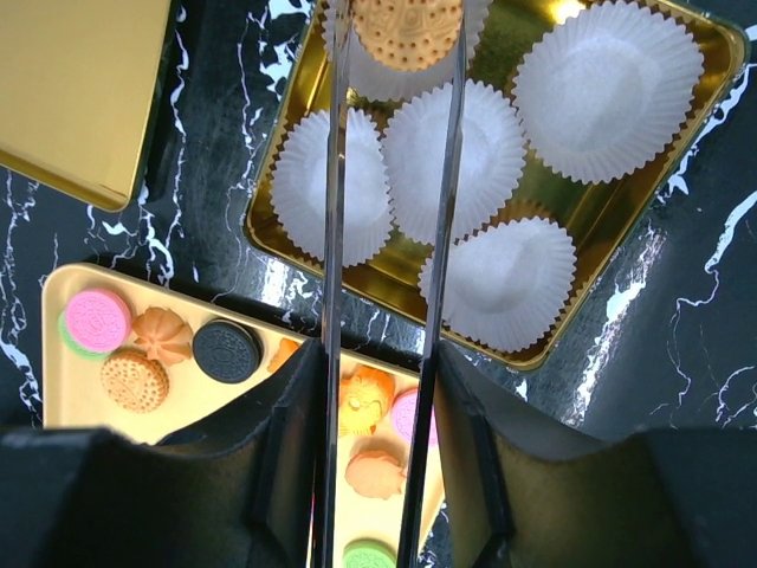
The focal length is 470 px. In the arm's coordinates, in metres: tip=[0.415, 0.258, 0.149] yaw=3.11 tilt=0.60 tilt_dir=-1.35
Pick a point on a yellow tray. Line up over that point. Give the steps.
Yellow tray: at (79, 62)
Going straight down, the gripper lands at: (416, 261)
Gap right in the image ~ -0.200 m
Gap up in the image ~ 0.113 m
Image right, in the arm's axes = (cos(yaw), sin(yaw)) = (cos(3.11), sin(3.11)) = (-1.000, 0.032)
Image up, in the arm's axes = (-sin(yaw), cos(yaw)) = (-0.032, -1.000)
Move = gap right * image right + gap up * image up = -0.200 * (-1.000, 0.032) + 0.113 * (-0.032, -1.000) = (0.196, -0.119) m
Target = tip + move = (0.415, 0.258) + (0.196, -0.119) = (0.611, 0.139) m
Length of the move = sqrt(0.196**2 + (-0.119)**2) = 0.229 m
Lined up already (within 0.02 m)? 0.229 >= 0.02, so no
